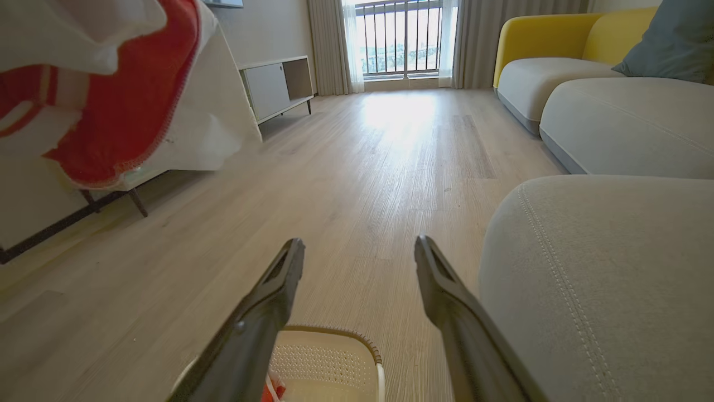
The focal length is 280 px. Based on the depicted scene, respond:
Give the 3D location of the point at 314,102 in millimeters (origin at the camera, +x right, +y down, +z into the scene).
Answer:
(-459, -1084, 3046)

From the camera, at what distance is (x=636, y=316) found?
0.224 metres

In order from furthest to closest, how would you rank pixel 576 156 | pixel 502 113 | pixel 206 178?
pixel 502 113 → pixel 206 178 → pixel 576 156

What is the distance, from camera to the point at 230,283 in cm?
79.6

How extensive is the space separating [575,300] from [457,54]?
3.308m

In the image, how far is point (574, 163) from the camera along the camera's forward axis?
1038 mm

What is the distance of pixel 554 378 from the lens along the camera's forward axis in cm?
24.7

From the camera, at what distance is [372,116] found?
90.90 inches

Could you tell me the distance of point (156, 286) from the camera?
81.9 cm

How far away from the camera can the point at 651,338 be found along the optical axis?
0.676 feet

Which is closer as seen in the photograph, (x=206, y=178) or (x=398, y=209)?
(x=398, y=209)

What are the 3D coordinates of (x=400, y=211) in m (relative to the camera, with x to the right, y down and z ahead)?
(0.162, 0.041, 1.028)

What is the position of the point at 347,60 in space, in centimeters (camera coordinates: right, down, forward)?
(-10.1, -162.0, 318.1)

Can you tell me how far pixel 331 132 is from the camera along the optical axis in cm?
200.1

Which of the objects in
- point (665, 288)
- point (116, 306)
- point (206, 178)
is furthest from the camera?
point (206, 178)

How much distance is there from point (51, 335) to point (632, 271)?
47.14 inches

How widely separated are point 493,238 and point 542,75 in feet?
4.716

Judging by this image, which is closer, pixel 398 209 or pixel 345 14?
pixel 398 209

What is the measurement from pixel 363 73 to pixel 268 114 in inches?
77.18

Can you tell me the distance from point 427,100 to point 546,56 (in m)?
0.983

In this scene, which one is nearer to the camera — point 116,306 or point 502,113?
point 116,306

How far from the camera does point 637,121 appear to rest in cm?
74.4

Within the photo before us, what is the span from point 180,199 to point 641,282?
5.011ft
